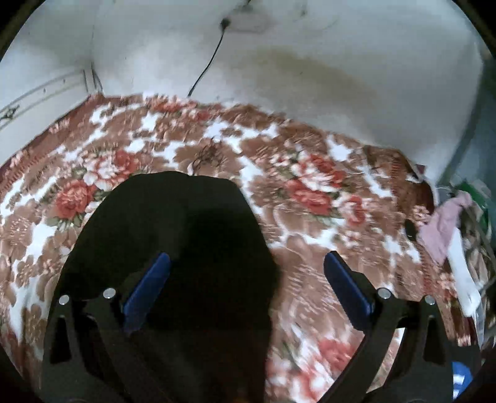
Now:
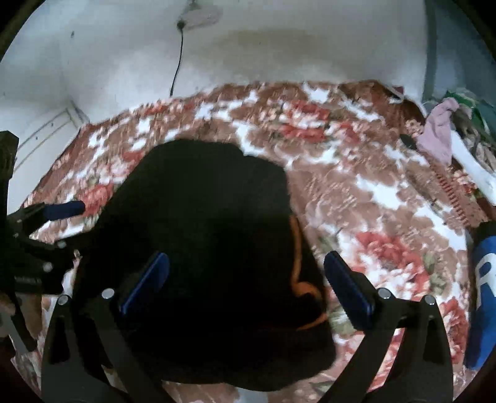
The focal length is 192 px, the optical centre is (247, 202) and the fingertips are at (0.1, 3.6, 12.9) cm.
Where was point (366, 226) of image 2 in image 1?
[333, 333]
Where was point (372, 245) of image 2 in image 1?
[331, 354]
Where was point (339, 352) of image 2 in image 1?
out of view
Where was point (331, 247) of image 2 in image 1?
[291, 353]
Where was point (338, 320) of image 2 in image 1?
out of view
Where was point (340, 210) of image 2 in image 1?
[315, 311]
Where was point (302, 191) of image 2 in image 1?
[284, 281]
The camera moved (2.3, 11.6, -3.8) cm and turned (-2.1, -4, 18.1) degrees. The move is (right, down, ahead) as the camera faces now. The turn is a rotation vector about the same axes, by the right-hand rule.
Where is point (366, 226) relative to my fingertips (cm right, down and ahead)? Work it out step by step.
Same point in image 1: (333, 333)
Lens distortion: too large to triangulate
Estimated depth ≈ 27.7 cm
Right of the camera ≈ 20.0 cm
Down from the camera ≈ 4.1 cm
From the fingertips = (right, down, depth) - fingertips = (20.0, 4.1, 27.7) - (0.1, 3.6, 12.9) = (19.9, 0.5, 14.8) cm
If I closed now, would that point be between the fingertips? no
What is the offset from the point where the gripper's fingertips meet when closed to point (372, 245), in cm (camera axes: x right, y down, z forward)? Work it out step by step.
Same point in image 1: (331, 354)
Lens distortion: too large to triangulate
Estimated depth ≈ 24.9 cm
Right of the camera ≈ 19.6 cm
Down from the camera ≈ 6.7 cm
From the fingertips = (right, down, depth) - fingertips = (19.6, 6.7, 24.9) - (0.1, 3.6, 12.9) = (19.5, 3.1, 12.0) cm
If I closed now, would that point be between the fingertips? no
